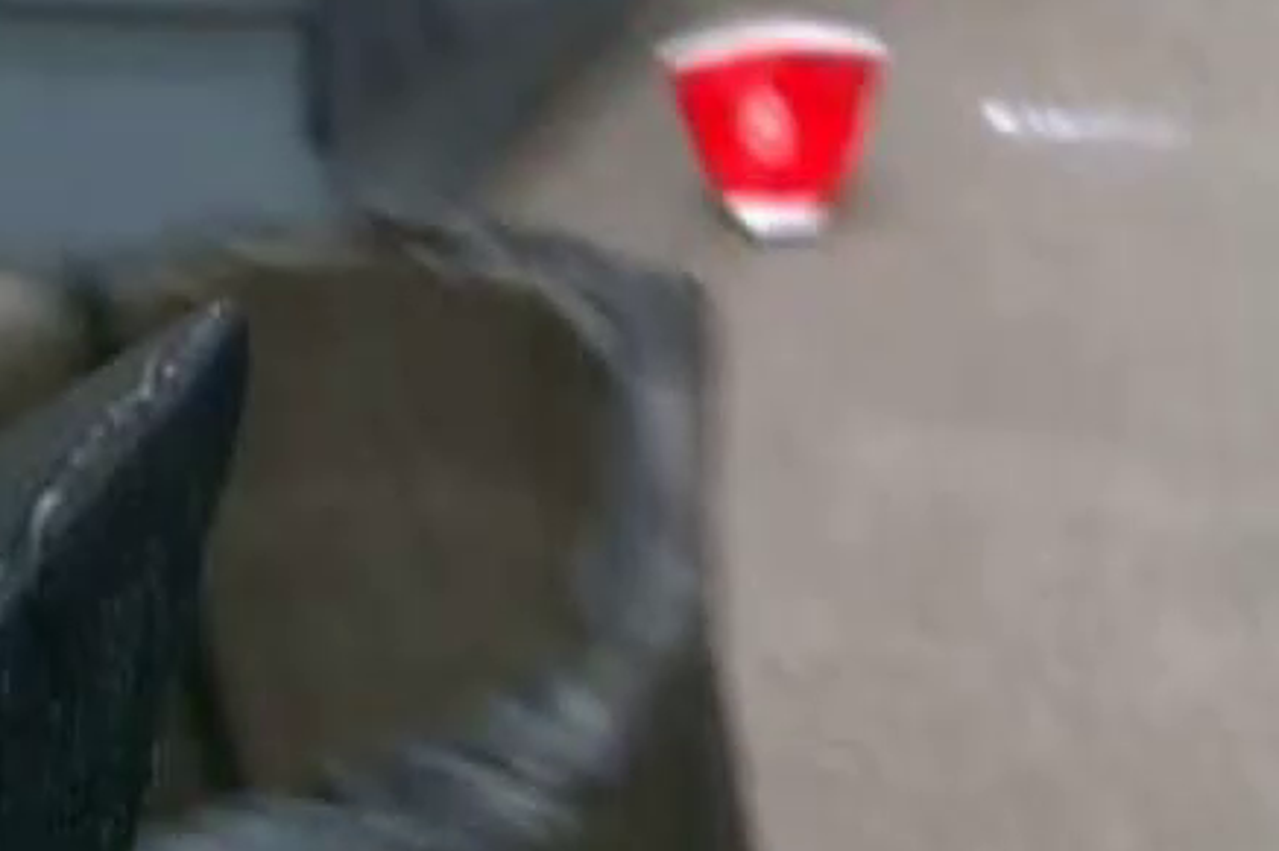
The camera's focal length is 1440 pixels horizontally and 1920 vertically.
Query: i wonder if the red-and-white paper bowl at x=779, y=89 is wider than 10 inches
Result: no
